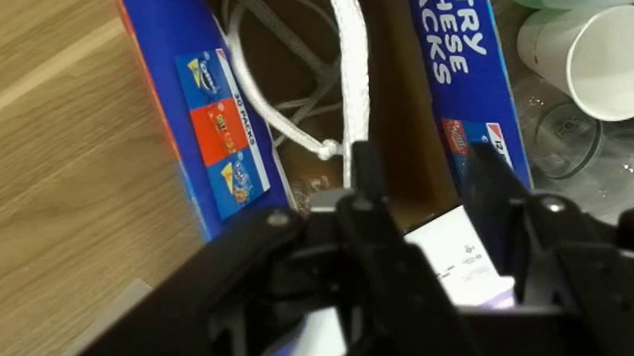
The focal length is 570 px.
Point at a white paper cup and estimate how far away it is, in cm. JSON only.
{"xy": [599, 51], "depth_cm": 46.4}
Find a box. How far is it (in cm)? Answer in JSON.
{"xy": [442, 106], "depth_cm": 35.4}
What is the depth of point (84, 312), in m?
0.491
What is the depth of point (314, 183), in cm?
50.8
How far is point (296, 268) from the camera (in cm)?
11.6
